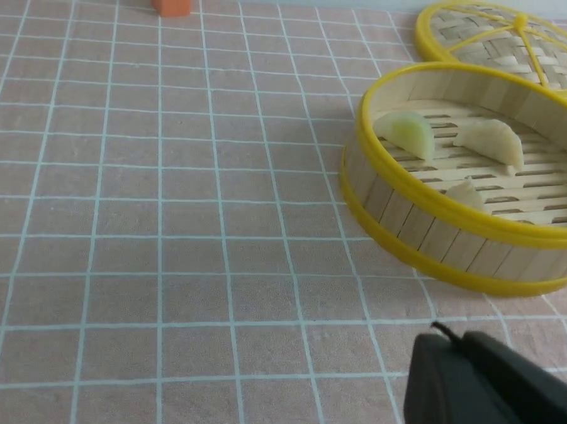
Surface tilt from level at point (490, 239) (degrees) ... 87 deg
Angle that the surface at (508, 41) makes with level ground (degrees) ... 10 deg
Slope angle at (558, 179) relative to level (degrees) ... 1 deg
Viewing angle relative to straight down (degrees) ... 47 deg
